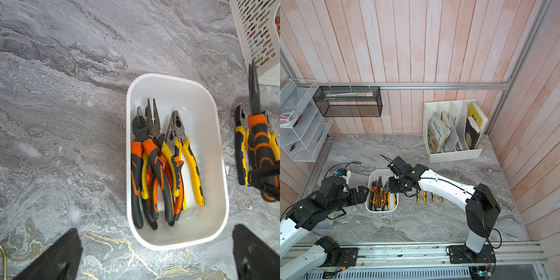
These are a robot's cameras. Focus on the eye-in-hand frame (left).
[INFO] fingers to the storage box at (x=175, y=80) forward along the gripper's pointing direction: 0.222 meters
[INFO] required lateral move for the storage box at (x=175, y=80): Right
